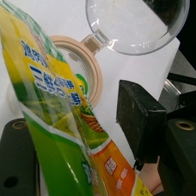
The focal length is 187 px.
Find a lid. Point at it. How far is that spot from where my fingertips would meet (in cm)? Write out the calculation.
Where the fingertips would meet: pixel (88, 96), depth ≈ 11.2 cm
Lid: pixel (136, 19), depth ≈ 16.1 cm
Ahead = object depth − fingertip depth = 16.1 − 11.2 = 4.9 cm
Right of the fingertips ≈ 4.6 cm
Down from the fingertips ≈ -6.6 cm
Straight-line distance = √(ahead² + right² + down²) = √(4.9² + 4.6² + (-6.6)²) = 9.4 cm
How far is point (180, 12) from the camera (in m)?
0.140
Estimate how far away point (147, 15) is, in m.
0.155
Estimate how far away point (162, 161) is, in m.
0.078
